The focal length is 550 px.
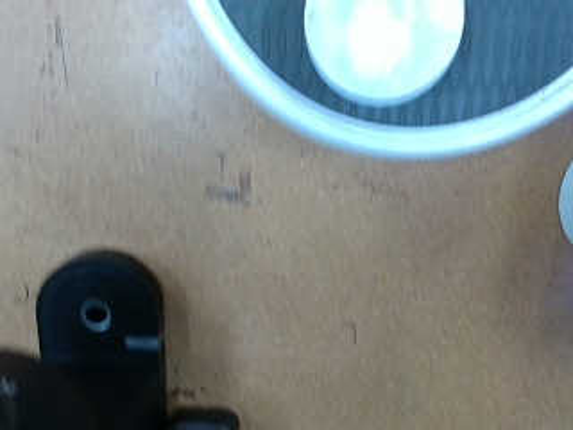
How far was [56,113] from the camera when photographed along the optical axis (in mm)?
520

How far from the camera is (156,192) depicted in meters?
0.54

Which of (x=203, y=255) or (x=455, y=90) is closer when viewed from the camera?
(x=455, y=90)

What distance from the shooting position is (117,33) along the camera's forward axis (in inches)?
19.69

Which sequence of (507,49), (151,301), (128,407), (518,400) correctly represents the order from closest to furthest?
(507,49)
(128,407)
(151,301)
(518,400)

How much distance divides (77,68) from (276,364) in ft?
1.16

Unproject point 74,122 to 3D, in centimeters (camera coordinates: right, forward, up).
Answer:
(-21.0, 52.2, 8.6)

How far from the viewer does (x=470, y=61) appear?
33.3cm

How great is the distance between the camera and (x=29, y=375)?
34.8cm

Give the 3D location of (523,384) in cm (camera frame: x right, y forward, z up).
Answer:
(24.3, 58.8, -18.2)

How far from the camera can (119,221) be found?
546 millimetres

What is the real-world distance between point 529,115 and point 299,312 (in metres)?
0.32

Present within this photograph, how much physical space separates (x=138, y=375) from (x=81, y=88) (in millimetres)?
279

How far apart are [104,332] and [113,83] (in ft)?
0.79

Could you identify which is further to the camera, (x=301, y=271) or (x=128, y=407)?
(x=301, y=271)

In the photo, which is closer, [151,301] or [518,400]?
[151,301]

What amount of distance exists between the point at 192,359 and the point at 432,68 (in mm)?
433

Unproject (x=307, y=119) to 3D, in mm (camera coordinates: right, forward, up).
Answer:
(7, 330, 57)

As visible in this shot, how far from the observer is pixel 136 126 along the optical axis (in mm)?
522

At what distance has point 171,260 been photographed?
0.56 meters

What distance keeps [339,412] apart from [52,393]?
0.34 metres

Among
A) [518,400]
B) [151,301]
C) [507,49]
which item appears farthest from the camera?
[518,400]

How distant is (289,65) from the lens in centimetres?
33.5
